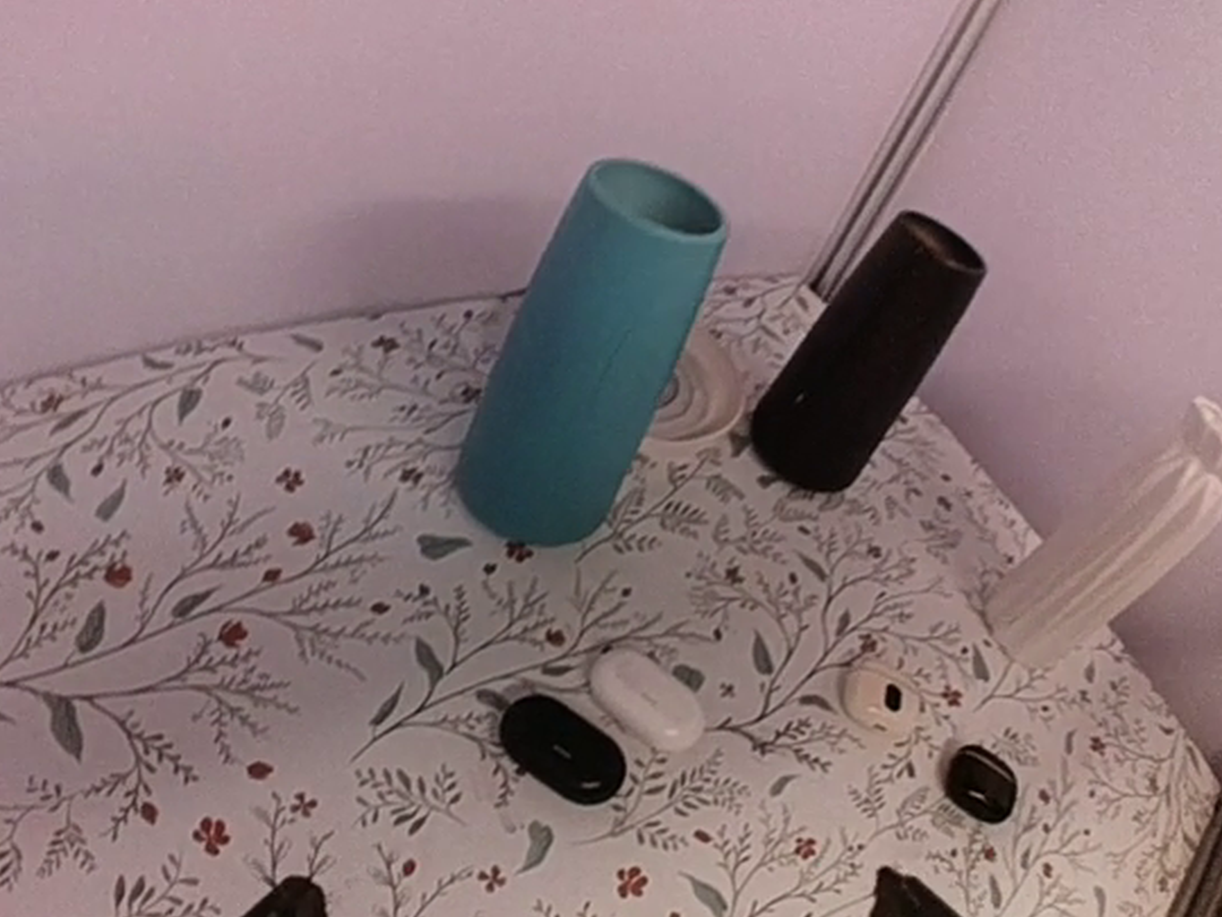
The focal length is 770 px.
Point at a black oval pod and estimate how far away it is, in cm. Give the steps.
Pixel: (546, 739)
Edges: (505, 711), (618, 787)
Apparent span = √((618 − 505)² + (787 − 711)²) = 136 px
Real span ≈ 6.6 cm
Depth = focal length × real span ÷ apparent span = 770 × 6.6 ÷ 136 = 37.4 cm
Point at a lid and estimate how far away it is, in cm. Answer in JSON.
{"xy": [702, 404], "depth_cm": 58.8}
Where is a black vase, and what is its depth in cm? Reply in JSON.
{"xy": [827, 410], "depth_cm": 52.6}
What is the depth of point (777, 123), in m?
0.612
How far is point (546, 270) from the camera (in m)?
0.344
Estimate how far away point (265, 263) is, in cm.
46.4
